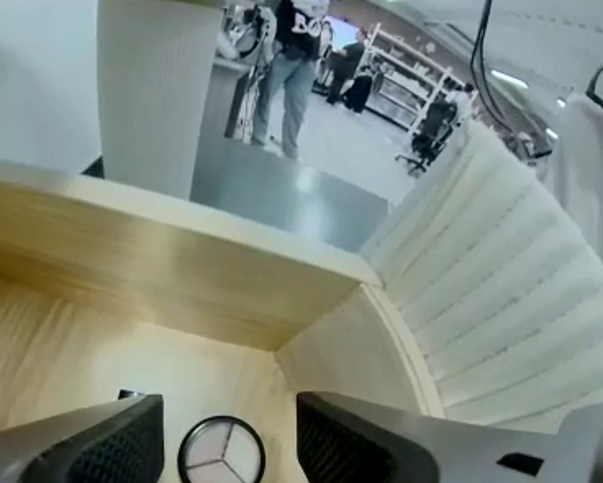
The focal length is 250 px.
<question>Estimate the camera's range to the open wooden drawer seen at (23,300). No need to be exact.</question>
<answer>10 centimeters</answer>
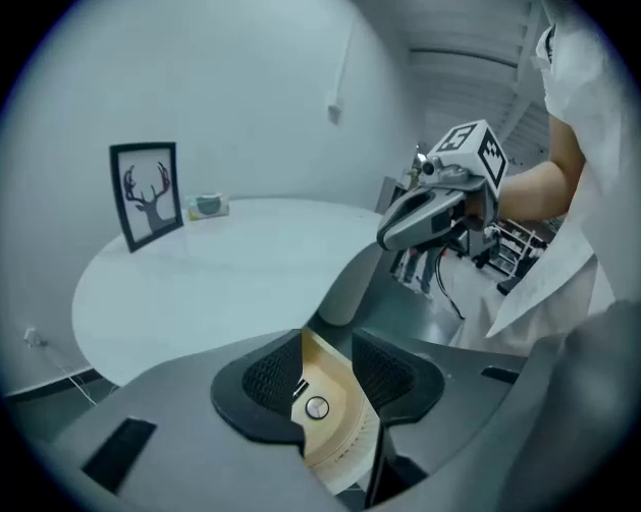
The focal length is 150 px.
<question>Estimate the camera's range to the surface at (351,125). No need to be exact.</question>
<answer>83 centimeters</answer>
